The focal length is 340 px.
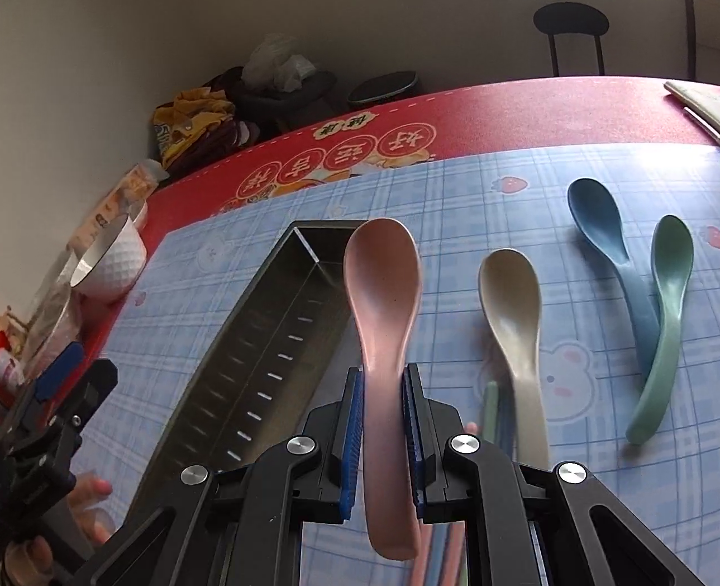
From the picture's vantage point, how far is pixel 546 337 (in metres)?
0.17

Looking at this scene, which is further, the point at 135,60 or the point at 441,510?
the point at 135,60

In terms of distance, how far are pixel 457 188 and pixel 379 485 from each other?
25.1 centimetres

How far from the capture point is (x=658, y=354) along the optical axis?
0.394 feet

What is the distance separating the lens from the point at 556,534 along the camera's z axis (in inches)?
2.02

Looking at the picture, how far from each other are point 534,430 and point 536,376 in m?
0.03

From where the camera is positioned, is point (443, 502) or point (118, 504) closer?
point (443, 502)

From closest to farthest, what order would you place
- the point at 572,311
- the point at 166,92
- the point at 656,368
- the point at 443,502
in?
the point at 443,502 < the point at 656,368 < the point at 572,311 < the point at 166,92

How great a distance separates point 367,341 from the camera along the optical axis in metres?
0.14

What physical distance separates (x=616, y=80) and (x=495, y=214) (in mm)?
361

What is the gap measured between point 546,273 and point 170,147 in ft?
3.00

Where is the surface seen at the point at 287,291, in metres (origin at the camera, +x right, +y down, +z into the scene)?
(-0.057, -0.001, 0.266)

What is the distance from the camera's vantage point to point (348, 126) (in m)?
0.46

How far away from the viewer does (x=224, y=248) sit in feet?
1.23

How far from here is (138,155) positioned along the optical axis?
816 millimetres

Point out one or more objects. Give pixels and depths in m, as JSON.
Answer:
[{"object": "steel utensil tray", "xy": [253, 350], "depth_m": 0.243}]

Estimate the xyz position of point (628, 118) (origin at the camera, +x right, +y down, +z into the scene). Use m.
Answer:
(0.293, -0.197, 0.259)

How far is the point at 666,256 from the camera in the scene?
0.15 metres
